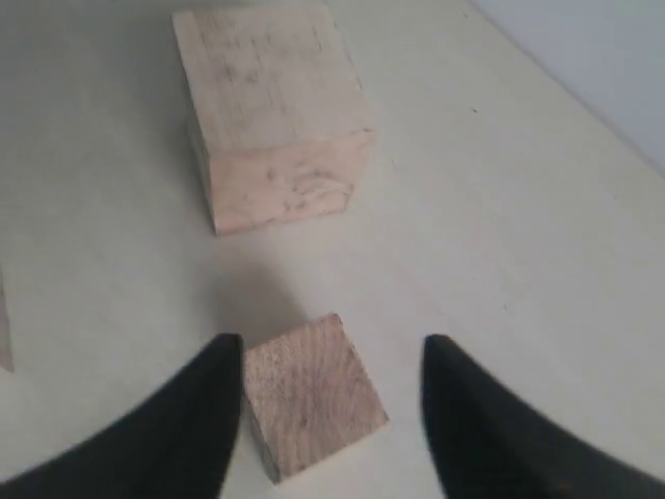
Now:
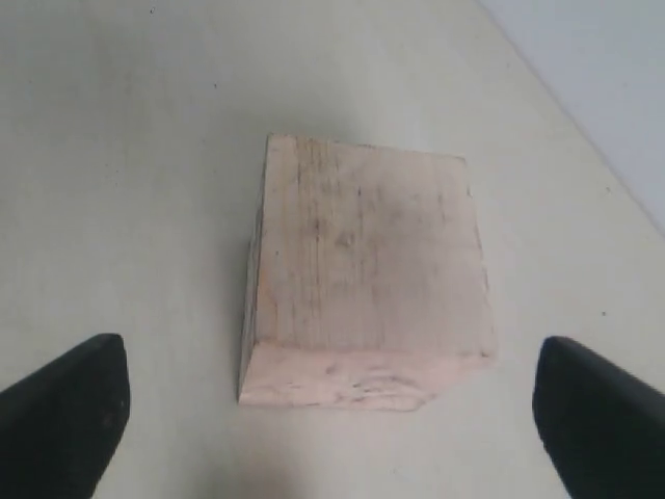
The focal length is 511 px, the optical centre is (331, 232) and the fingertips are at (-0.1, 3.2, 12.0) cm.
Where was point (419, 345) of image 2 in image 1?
[321, 134]
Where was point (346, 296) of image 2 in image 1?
[262, 115]
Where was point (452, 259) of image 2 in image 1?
[332, 74]
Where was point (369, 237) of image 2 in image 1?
[268, 72]
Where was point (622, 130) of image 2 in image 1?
out of view
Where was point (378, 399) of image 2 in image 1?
[315, 202]
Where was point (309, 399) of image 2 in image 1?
[265, 215]
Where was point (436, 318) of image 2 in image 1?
[332, 117]
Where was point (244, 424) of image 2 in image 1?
[227, 249]
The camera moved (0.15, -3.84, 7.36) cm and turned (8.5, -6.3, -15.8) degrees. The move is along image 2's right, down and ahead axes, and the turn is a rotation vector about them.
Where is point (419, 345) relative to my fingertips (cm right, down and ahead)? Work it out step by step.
Match in image 1: (321, 134)
Lens distortion: small
Corrected for the turn = (321, 134) rotated by (-8.5, 6.3, 15.8) degrees = (393, 218)
Disparity in y = 218 - 345 = -127 px
Pixels from centre = 218 - 232 = -14 px
Depth = (focal length × move down - pixels from centre × move ahead) / disparity = (511 × (-3.84) - (-14) × 7.36) / (-127) = (-1962.24 - (-103.04)) / (-127) = -1859.2 / (-127) = 14.6 cm
Right of the camera = (x - centre x) × depth / focal length = (419 - 331) × 14.6 / 511 = 2.5 cm
Down from the camera = (y - centre y) × depth / focal length = (345 - 232) × 14.6 / 511 = 3.2 cm
From the fingertips = (right, down, depth) - fingertips = (2.5, 3.2, 14.6) - (-0.1, 3.2, 12.0) = (2.6, 0.0, 2.6) cm
Would the fingertips close on that exact spot? no
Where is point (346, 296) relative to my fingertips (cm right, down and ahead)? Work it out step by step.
Match in image 1: (262, 115)
Lens distortion: small
Corrected for the turn = (262, 115) rotated by (-8.5, 6.3, 15.8) degrees = (342, 186)
Disparity in y = 186 - 296 = -110 px
Pixels from centre = 186 - 232 = -46 px
Depth = (focal length × move down - pixels from centre × move ahead) / disparity = (511 × (-3.84) - (-46) × 7.36) / (-110) = (-1962.24 - (-338.56)) / (-110) = -1623.68 / (-110) = 14.8 cm
Right of the camera = (x - centre x) × depth / focal length = (346 - 331) × 14.8 / 511 = 0.4 cm
Down from the camera = (y - centre y) × depth / focal length = (296 - 232) × 14.8 / 511 = 1.9 cm
From the fingertips = (right, down, depth) - fingertips = (0.4, 1.9, 14.8) - (-0.1, 3.2, 12.0) = (0.5, -1.3, 2.8) cm
Would the fingertips close on that exact spot? no
